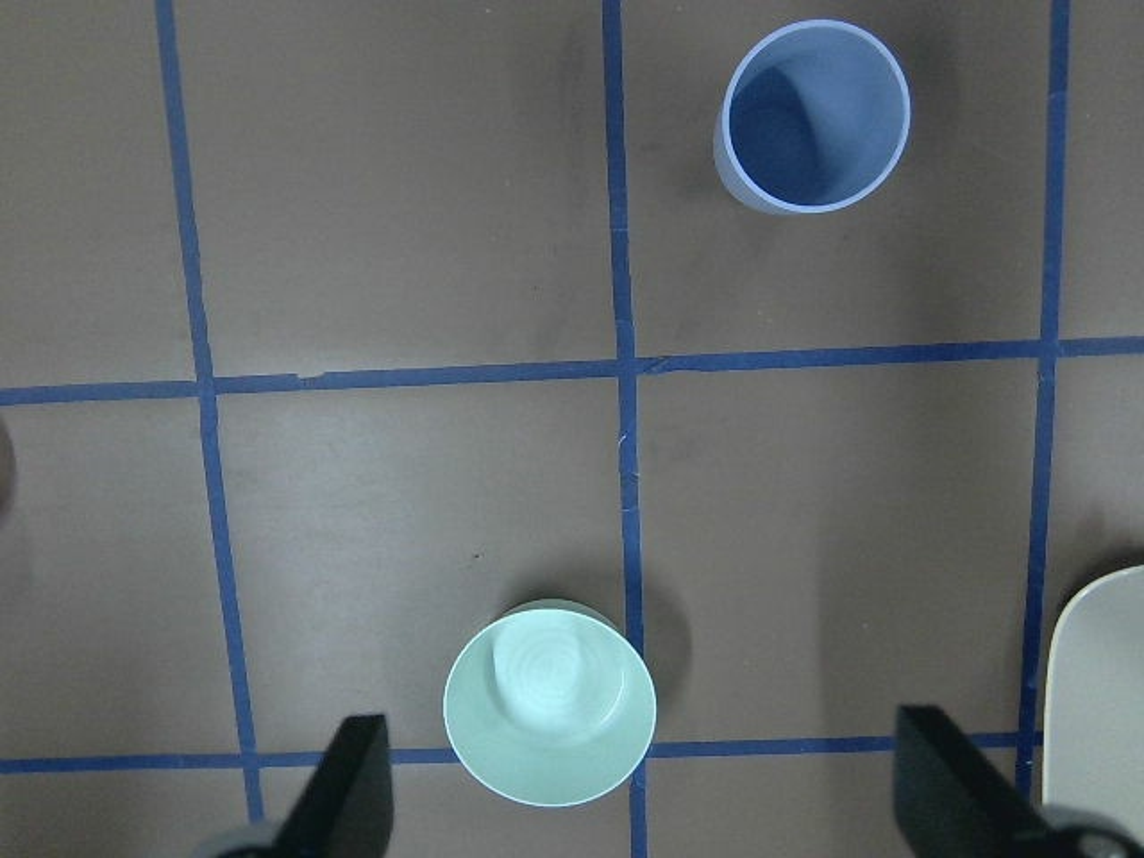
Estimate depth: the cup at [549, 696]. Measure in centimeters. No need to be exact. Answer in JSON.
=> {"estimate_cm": 51}
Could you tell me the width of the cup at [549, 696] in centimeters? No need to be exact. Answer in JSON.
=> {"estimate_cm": 12}
